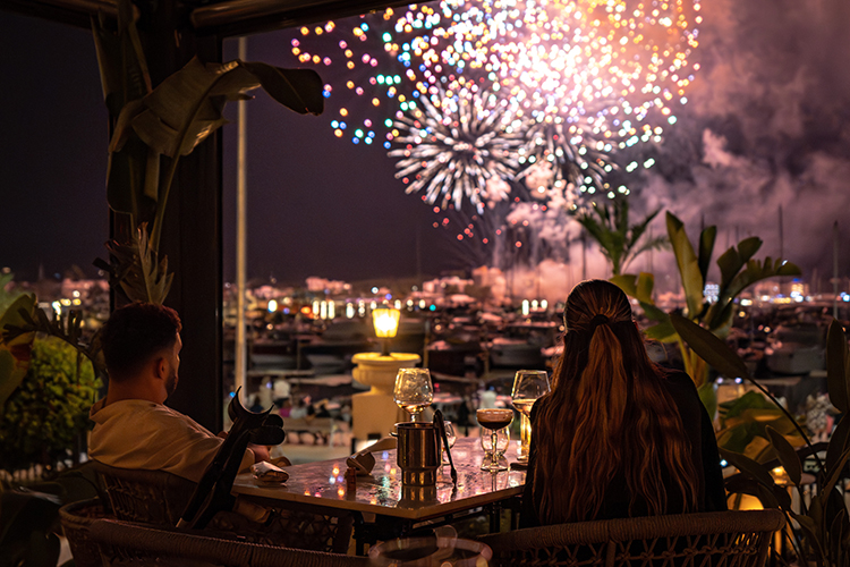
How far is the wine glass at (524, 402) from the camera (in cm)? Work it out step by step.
Endpoints: (539, 370), (519, 463)
Actual span ≈ 28.3 cm
Span in the image = √((539 - 519)² + (463 - 370)²) = 95 px
Focal length ≈ 800 px
Depth = focal length · actual span / span in the image = 800 · 28.3 / 95 = 238.3 cm
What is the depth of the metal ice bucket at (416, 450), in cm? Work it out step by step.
Endpoints: (418, 421), (418, 486)
Actual span ≈ 15.8 cm
Span in the image = 486 - 421 = 65 px
Depth = focal length · actual span / span in the image = 800 · 15.8 / 65 = 194.5 cm
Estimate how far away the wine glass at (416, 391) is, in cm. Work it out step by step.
Endpoints: (413, 367), (413, 422)
Actual span ≈ 16.5 cm
Span in the image = 422 - 367 = 55 px
Depth = focal length · actual span / span in the image = 800 · 16.5 / 55 = 240.0 cm
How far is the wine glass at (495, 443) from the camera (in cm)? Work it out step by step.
Endpoints: (493, 408), (493, 471)
Actual span ≈ 17.5 cm
Span in the image = 471 - 408 = 63 px
Depth = focal length · actual span / span in the image = 800 · 17.5 / 63 = 222.2 cm
